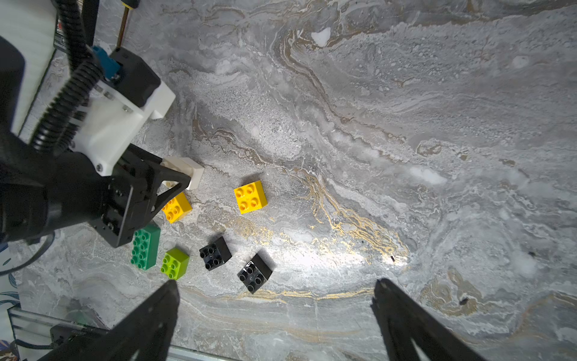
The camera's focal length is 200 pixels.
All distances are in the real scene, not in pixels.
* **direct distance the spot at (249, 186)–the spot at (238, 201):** 2.5 cm
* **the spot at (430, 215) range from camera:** 21.1 cm
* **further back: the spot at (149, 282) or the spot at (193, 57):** The spot at (149, 282)
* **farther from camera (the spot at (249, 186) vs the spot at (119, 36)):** The spot at (119, 36)
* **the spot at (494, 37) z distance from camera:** 18.2 cm
